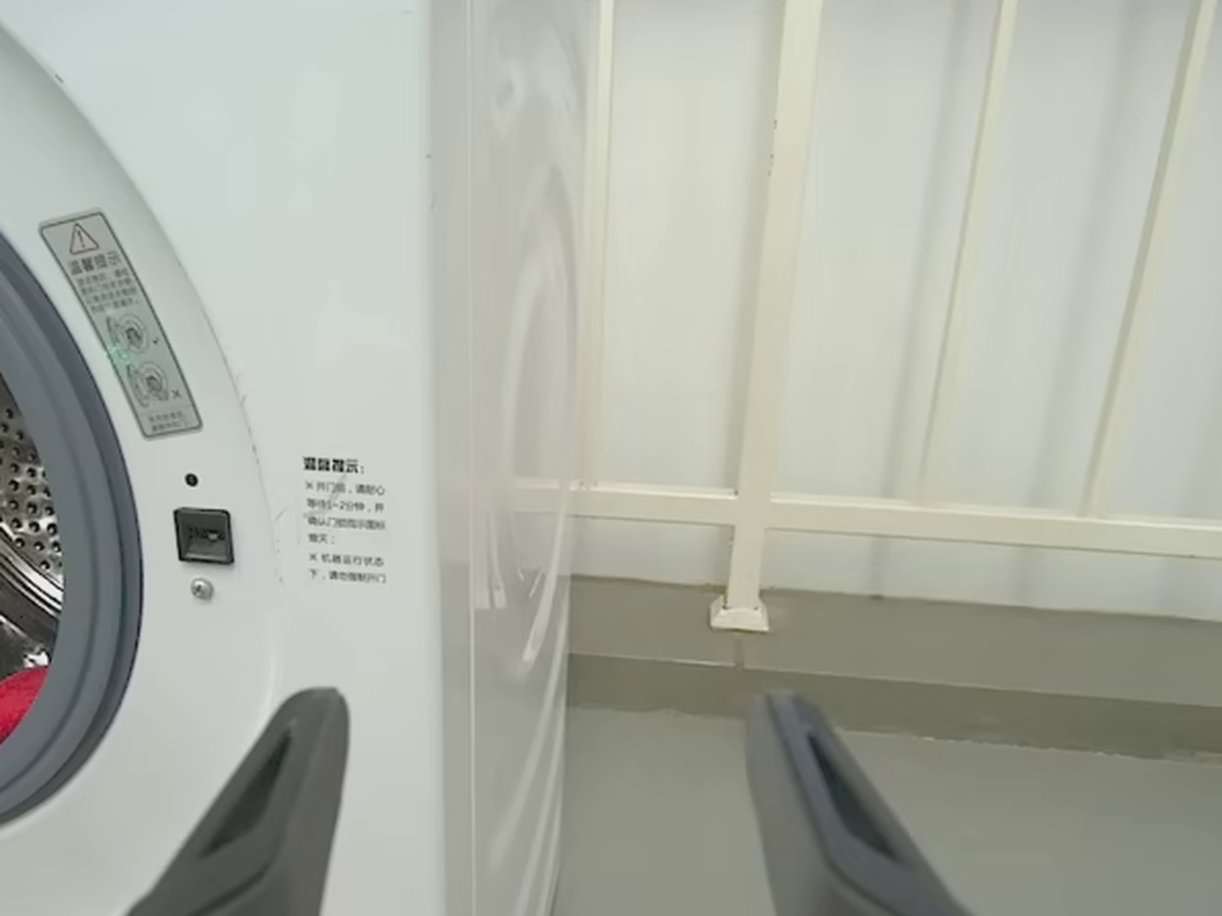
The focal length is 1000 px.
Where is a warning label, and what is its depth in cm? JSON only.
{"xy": [346, 498], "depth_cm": 34.5}
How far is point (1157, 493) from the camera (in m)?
1.132
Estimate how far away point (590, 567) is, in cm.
125.3
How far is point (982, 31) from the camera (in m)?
0.989
